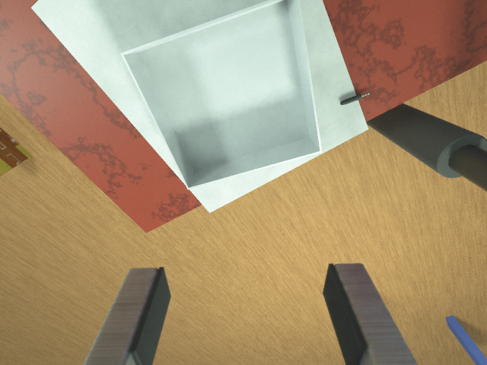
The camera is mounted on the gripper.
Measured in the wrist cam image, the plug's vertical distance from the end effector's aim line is 1 cm up.
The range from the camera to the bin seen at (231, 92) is 40 cm.
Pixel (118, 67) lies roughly 40 cm from the fingertips.
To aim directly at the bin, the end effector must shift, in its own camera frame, up.
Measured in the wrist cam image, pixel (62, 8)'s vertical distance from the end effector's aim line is 13 cm up.
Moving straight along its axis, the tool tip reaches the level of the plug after 35 cm.
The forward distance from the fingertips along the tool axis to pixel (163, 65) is 34 cm.
